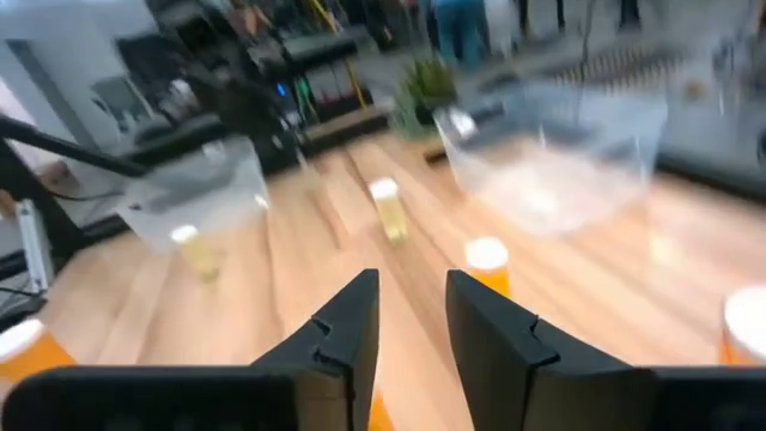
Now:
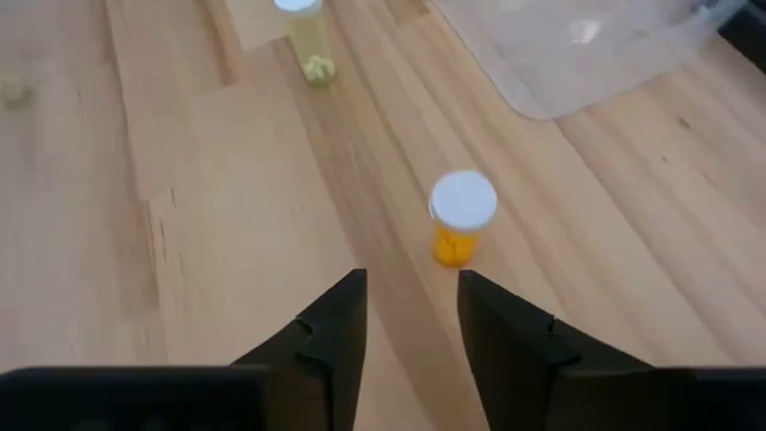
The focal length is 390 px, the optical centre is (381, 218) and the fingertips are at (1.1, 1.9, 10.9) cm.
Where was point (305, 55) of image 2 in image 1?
[388, 224]
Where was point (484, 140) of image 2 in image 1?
[515, 256]
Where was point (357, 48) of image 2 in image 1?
[422, 223]
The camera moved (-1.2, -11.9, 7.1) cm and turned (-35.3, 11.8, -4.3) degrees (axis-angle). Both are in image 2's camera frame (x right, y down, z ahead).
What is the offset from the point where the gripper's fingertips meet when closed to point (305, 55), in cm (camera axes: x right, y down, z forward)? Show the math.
In image 1: (388, 224)
Lens distortion: small
Corrected for the turn = (388, 224) rotated by (35.3, -11.8, 4.3) degrees = (307, -56)
Parallax in y = -56 − 55 = -111 px
Pixels from centre = -56 − 218 = -274 px
Depth = (focal length × move down − pixels from centre × move ahead) / parallax = (390 × (-11.9) − (-274) × 7.1) / (-111) = (-4641 − (-1945.4)) / (-111) = -2695.6 / (-111) = 24.3 cm
Right of the camera = (x − centre x) × depth / focal length = (305 − 381) × 24.3 / 390 = -4.7 cm
Down from the camera = (y − centre y) × depth / focal length = (55 − 218) × 24.3 / 390 = -10.2 cm
From the fingertips = (right, down, depth) − fingertips = (-4.7, -10.2, 24.3) − (1.1, 1.9, 10.9) = (-5.8, -12.1, 13.4) cm
If I closed now, would that point be between the fingertips? no
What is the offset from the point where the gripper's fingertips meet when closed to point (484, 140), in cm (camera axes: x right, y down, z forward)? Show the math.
In image 1: (515, 256)
Lens distortion: small
Corrected for the turn = (515, 256) rotated by (35.3, -11.8, 4.3) degrees = (446, 8)
Parallax in y = 8 − 140 = -132 px
Pixels from centre = 8 − 218 = -210 px
Depth = (focal length × move down − pixels from centre × move ahead) / parallax = (390 × (-11.9) − (-210) × 7.1) / (-132) = (-4641 − (-1491)) / (-132) = -3150 / (-132) = 23.9 cm
Right of the camera = (x − centre x) × depth / focal length = (484 − 381) × 23.9 / 390 = 6.3 cm
Down from the camera = (y − centre y) × depth / focal length = (140 − 218) × 23.9 / 390 = -4.8 cm
From the fingertips = (right, down, depth) − fingertips = (6.3, -4.8, 23.9) − (1.1, 1.9, 10.9) = (5.2, -6.7, 13.0) cm
If I closed now, would that point be between the fingertips? no
